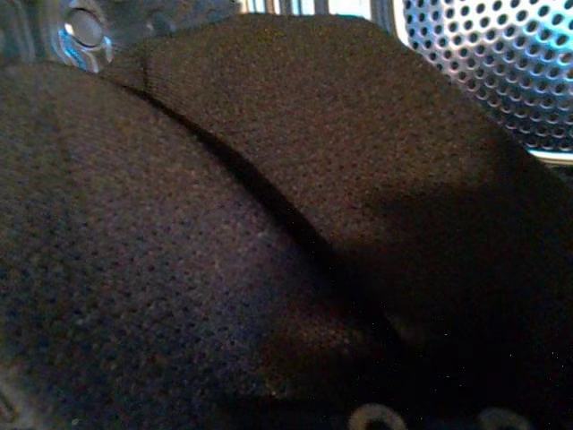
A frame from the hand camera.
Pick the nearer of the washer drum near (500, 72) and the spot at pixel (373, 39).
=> The spot at pixel (373, 39)
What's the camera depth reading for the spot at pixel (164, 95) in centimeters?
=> 7.5 cm
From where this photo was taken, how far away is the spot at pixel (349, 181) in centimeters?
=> 6.7 cm
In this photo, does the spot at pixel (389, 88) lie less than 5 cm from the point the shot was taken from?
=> No
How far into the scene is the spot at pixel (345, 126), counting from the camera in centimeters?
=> 6.6 cm
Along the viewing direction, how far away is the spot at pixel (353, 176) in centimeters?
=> 6.6 cm
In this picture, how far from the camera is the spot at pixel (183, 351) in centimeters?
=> 6.1 cm
